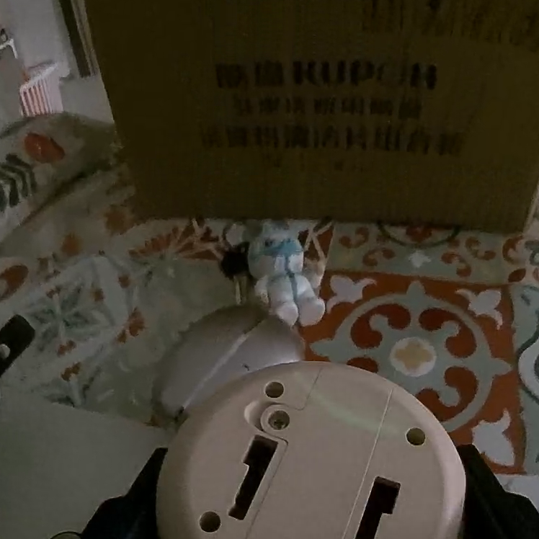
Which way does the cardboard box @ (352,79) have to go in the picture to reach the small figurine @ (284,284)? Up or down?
down
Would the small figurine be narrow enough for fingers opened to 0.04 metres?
yep
